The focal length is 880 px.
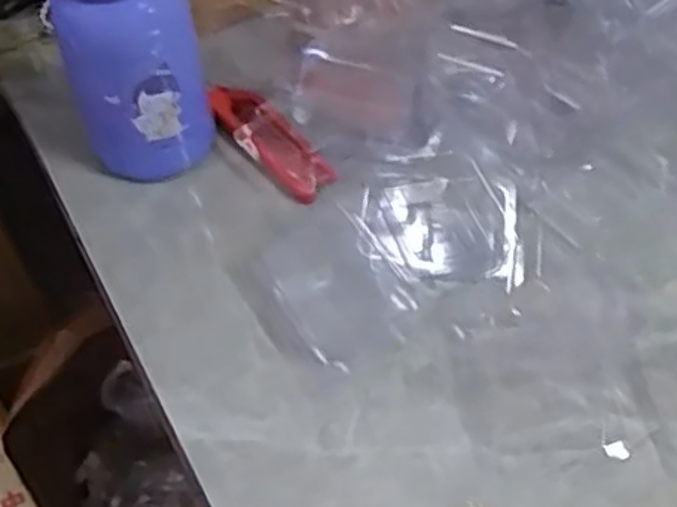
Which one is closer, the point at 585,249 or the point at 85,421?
the point at 585,249

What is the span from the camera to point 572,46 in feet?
1.761

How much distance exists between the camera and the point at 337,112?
0.523 metres

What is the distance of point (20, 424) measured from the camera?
2.469 ft

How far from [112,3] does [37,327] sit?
46.8 cm

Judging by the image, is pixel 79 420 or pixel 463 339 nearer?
pixel 463 339

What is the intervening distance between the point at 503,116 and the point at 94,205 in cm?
25.3

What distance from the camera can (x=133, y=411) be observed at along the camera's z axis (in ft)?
2.664

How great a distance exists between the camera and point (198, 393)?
454mm

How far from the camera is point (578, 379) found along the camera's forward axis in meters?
0.442

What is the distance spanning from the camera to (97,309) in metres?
0.767

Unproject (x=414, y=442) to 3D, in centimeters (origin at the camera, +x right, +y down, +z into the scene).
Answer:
(3.7, 9.2, 42.6)

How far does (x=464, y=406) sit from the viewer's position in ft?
1.435

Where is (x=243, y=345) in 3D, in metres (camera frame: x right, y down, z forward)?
(-0.051, 0.049, 0.471)

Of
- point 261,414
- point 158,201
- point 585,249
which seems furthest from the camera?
point 158,201

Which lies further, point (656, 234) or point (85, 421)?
point (85, 421)

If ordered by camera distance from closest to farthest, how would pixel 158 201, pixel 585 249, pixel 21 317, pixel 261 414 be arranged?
pixel 261 414, pixel 585 249, pixel 158 201, pixel 21 317

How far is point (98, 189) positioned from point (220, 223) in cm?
8.5

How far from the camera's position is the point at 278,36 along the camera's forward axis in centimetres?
64.1

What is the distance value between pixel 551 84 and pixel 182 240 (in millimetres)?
240

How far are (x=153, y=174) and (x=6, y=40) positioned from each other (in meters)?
0.204

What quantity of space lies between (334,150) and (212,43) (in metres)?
0.173

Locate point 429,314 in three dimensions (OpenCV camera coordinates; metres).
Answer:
(0.048, 0.033, 0.465)
